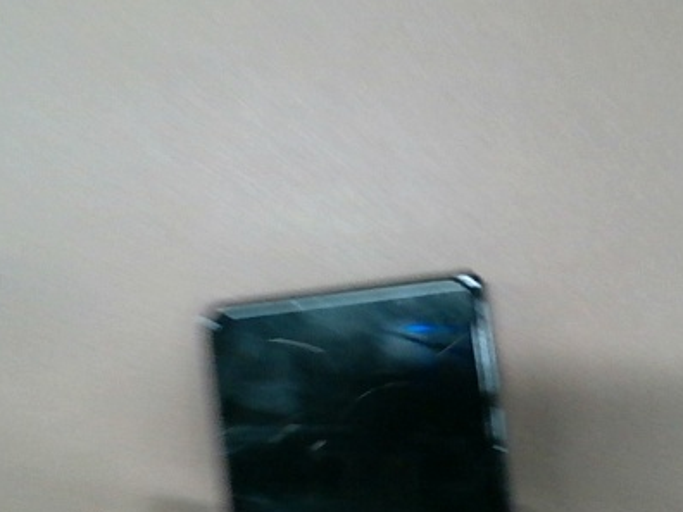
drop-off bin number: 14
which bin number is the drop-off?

the drop-off is bin number 14.

Estimate the distance from the camera to the long black slab phone at pixel (361, 481). [mm]

165 millimeters.

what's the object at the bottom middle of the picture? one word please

phone

Need depth of pixel (449, 168) from the camera. [mm]

169 millimeters.

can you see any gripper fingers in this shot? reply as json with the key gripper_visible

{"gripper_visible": false}

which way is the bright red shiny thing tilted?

it's black, not red

